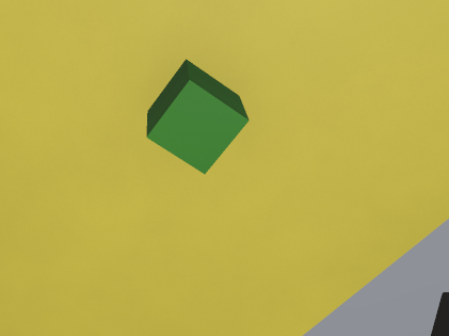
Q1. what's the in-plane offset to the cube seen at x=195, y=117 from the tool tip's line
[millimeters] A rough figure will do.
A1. 10 mm right, 11 mm up.

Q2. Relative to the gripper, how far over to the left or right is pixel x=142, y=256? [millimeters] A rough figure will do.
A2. 9 mm left.

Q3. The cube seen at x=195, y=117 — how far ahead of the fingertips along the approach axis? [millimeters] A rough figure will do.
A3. About 82 mm.

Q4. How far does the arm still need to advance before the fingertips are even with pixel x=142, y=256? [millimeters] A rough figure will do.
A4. About 105 mm.

